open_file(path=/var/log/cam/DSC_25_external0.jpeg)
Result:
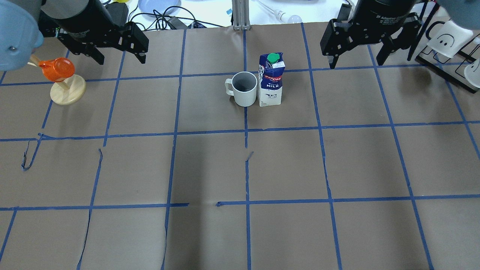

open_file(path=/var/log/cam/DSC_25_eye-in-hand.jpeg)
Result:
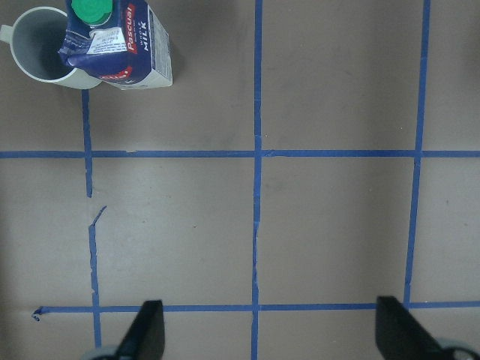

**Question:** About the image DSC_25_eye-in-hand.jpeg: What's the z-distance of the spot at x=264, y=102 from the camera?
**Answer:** about 19.6 inches

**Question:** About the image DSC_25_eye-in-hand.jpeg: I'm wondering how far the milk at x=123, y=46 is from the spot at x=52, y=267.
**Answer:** about 15.0 inches

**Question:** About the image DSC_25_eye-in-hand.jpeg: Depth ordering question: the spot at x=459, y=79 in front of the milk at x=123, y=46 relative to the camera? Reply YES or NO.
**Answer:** NO

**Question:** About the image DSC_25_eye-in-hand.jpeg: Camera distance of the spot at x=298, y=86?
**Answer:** about 19.6 inches

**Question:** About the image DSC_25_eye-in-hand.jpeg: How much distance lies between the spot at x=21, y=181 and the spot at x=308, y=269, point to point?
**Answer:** about 17.6 inches

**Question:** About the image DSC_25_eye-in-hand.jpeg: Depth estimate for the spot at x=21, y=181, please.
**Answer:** about 19.9 inches

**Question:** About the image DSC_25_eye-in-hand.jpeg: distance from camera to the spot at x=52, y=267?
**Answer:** about 20.7 inches

